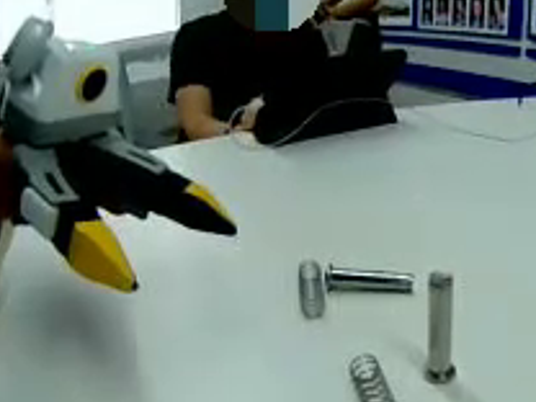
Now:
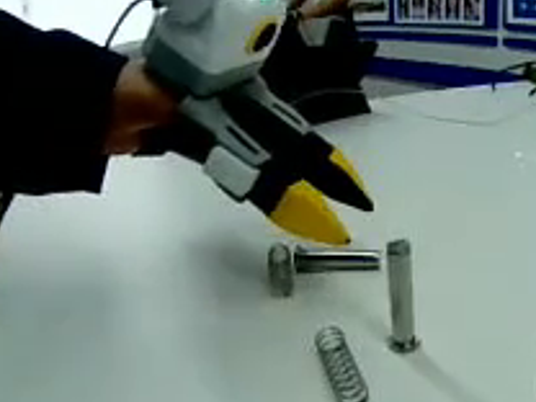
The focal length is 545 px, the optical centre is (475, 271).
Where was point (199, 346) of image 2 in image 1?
[228, 366]
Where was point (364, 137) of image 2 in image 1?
[393, 150]
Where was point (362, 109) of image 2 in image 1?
[388, 119]
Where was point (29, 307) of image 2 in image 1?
[49, 312]
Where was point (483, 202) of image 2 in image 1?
[514, 225]
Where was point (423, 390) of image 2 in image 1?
out of view
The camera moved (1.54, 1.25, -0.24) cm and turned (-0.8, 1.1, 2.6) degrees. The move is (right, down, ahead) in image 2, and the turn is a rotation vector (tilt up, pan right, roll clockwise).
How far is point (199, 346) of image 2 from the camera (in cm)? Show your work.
Same point in image 1: (228, 366)
Lens distortion: too large to triangulate
Depth ~ 27.2 cm
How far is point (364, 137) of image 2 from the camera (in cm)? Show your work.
Same point in image 1: (393, 150)
Lens distortion: small
Corrected for the turn = (393, 150) rotated by (0.8, -1.1, -2.6) degrees = (376, 146)
Shift in x = 376 - 364 = 12 px
Pixels from centre = 376 - 475 = -99 px
Depth = (focal length * move right - pixels from centre * move ahead) / shift = (545 * 1.54 - (-99) * (-0.24)) / 12 = (839.3 - 23.76) / 12 = 815.54 / 12 = 68.0 cm
